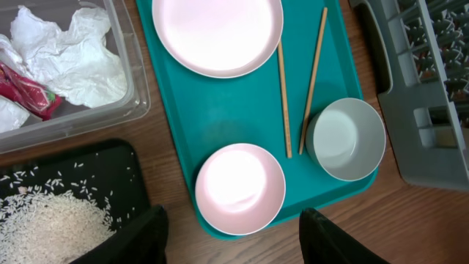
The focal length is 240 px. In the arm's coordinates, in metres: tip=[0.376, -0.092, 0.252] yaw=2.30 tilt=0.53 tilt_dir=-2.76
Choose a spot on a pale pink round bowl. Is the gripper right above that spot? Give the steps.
Pale pink round bowl: at (239, 185)
Where the gripper would land: (201, 165)
Gap right in the image ≈ 0.059 m
Gap up in the image ≈ -0.035 m
Image right, in the arm's axes = (cos(yaw), sin(yaw)) = (cos(2.30), sin(2.30)) = (-0.666, 0.746)
Image up, in the arm's axes = (-sin(yaw), cos(yaw)) = (-0.746, -0.666)
Move = gap right × image right + gap up × image up = 0.059 × (-0.666, 0.746) + (-0.035) × (-0.746, -0.666) = (-0.013, 0.067) m
New position = tip + move = (0.376, -0.092) + (-0.013, 0.067) = (0.363, -0.025) m
Distance to move = √((-0.013)² + 0.067²) = 0.068 m
Lined up (within 0.02 m)? 0.068 ≥ 0.02, so no
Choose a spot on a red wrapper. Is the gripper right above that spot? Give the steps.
Red wrapper: at (20, 89)
Where the gripper would land: (201, 165)
Gap right in the image ≈ -0.209 m
Gap up in the image ≈ 0.087 m
Image right, in the arm's axes = (cos(yaw), sin(yaw)) = (cos(2.30), sin(2.30)) = (-0.666, 0.746)
Image up, in the arm's axes = (-sin(yaw), cos(yaw)) = (-0.746, -0.666)
Move = gap right × image right + gap up × image up = -0.209 × (-0.666, 0.746) + 0.087 × (-0.746, -0.666) = (0.074, -0.214) m
New position = tip + move = (0.376, -0.092) + (0.074, -0.214) = (0.450, -0.306) m
Distance to move = √(0.074² + (-0.214)²) = 0.226 m
Lined up (within 0.02 m)? 0.226 ≥ 0.02, so no
